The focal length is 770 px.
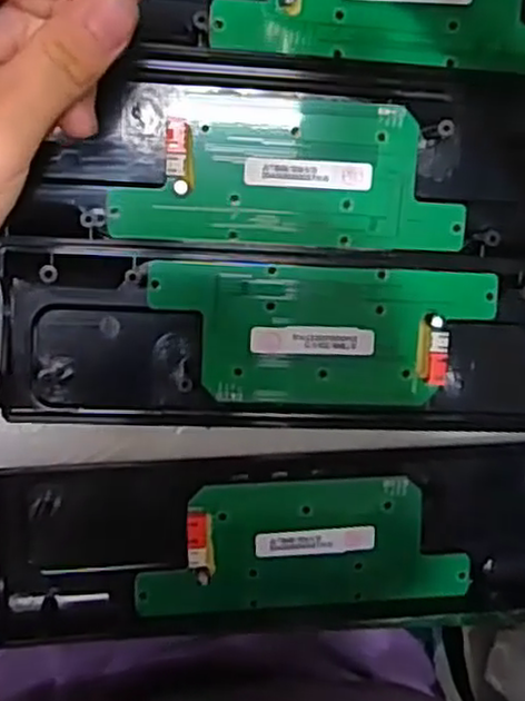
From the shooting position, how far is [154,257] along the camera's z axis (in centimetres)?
29.1

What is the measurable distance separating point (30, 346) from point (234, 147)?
0.11 metres

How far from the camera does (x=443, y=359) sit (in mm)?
304

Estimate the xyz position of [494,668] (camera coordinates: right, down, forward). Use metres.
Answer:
(0.334, 0.458, 1.122)

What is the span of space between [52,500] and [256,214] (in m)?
0.14

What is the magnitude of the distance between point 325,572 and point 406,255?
13.3 centimetres

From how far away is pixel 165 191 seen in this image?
287 mm

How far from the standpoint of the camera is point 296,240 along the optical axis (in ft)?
0.97

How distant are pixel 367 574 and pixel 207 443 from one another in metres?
0.09

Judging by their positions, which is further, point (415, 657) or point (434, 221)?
point (415, 657)

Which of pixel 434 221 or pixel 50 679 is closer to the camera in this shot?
pixel 434 221

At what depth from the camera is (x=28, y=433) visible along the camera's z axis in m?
0.30

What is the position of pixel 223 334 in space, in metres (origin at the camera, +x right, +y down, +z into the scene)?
(-0.015, -0.006, 0.297)

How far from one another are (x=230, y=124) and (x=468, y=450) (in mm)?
167

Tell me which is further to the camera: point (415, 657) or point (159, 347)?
point (415, 657)

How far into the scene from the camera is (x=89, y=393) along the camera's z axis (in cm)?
30.3

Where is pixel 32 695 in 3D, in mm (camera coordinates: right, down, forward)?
(-124, 186, 415)

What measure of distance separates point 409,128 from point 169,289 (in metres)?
0.11

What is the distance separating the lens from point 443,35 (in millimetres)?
292

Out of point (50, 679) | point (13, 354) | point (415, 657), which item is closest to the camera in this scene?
point (13, 354)

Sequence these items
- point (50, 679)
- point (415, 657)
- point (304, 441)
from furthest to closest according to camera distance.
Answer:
1. point (415, 657)
2. point (50, 679)
3. point (304, 441)

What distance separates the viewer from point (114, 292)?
295mm

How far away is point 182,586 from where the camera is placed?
31.1cm
